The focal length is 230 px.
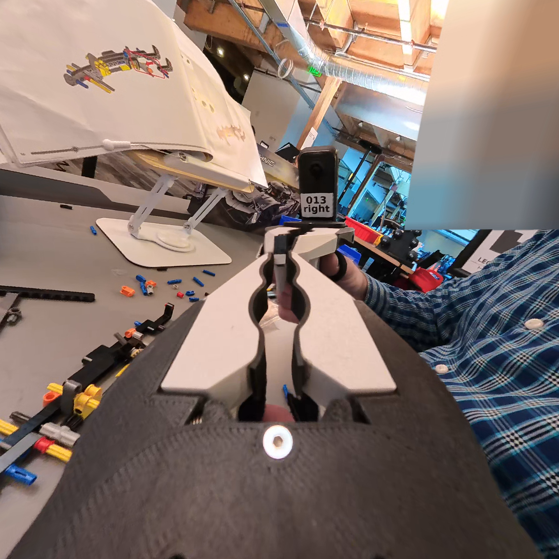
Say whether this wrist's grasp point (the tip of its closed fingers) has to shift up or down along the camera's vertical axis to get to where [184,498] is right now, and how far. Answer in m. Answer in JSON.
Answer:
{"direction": "down", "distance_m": 0.055}

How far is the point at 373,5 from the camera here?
329.9 centimetres

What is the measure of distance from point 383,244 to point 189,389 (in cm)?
211.9

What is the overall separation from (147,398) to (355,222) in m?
2.109

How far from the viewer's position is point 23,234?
314mm

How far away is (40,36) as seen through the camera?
0.758 ft

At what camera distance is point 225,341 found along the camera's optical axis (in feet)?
0.253

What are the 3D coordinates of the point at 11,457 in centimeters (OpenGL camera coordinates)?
(-16.0, -10.6, -14.0)

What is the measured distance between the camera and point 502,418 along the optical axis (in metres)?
0.159

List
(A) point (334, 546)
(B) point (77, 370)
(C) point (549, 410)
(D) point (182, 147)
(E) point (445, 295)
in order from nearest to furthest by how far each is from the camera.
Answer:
(A) point (334, 546)
(C) point (549, 410)
(B) point (77, 370)
(D) point (182, 147)
(E) point (445, 295)

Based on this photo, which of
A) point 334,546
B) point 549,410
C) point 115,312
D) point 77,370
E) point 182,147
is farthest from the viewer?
point 182,147

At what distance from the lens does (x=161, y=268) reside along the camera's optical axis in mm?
388

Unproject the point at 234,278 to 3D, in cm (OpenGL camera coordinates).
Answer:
(-2.1, 0.0, -10.8)

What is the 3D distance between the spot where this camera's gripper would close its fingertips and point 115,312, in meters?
0.236

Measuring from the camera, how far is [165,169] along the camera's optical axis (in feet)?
1.071

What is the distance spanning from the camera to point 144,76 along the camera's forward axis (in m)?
0.296

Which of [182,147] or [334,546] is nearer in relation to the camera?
[334,546]

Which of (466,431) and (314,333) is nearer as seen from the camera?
(466,431)

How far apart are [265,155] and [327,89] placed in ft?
15.533

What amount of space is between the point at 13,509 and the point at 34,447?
30mm

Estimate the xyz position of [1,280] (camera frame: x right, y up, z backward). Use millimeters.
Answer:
(-289, -1, -244)

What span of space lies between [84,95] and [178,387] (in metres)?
0.348

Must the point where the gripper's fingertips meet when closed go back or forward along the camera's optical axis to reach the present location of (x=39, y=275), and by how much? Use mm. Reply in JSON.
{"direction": "forward", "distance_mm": 120}

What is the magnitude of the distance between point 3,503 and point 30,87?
34.1 centimetres

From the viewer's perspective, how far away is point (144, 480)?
4.4cm

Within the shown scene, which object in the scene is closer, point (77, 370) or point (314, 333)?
point (314, 333)

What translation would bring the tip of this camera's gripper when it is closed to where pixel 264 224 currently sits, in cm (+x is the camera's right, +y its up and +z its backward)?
(-5.3, 18.4, -69.8)
